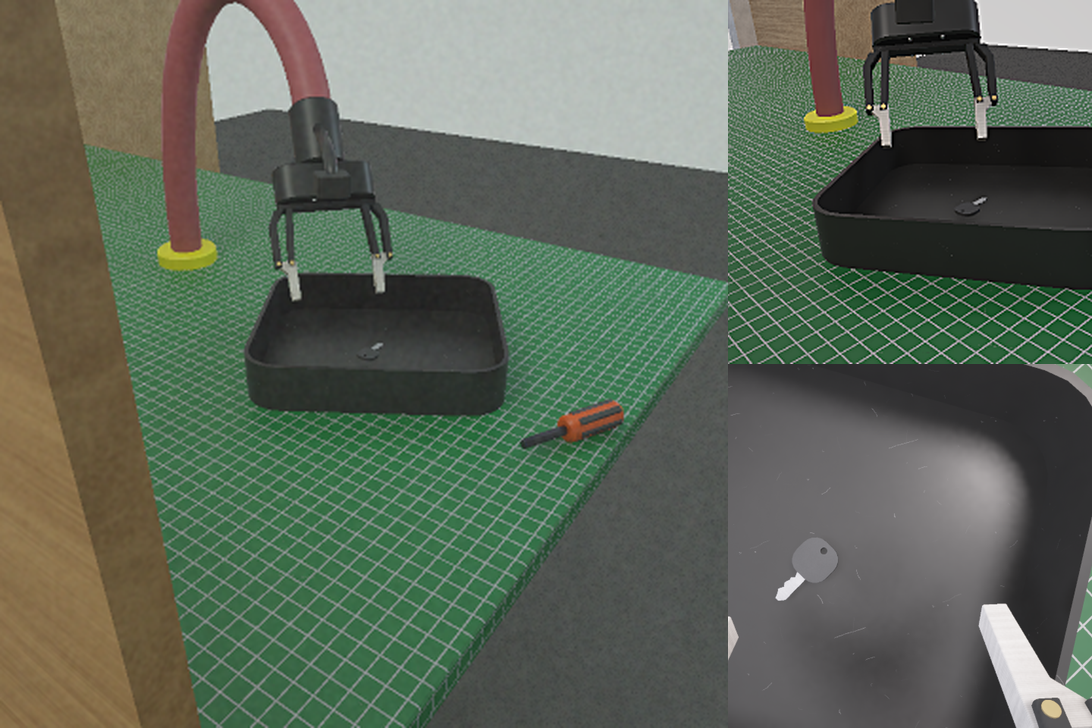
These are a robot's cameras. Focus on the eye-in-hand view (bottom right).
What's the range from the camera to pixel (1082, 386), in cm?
15.4 cm
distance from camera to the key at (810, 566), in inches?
7.1 in
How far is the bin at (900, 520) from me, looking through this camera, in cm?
19.1 cm
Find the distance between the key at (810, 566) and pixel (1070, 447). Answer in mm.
155 mm
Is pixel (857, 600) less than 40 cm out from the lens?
Yep
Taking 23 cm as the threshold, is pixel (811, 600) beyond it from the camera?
Nope
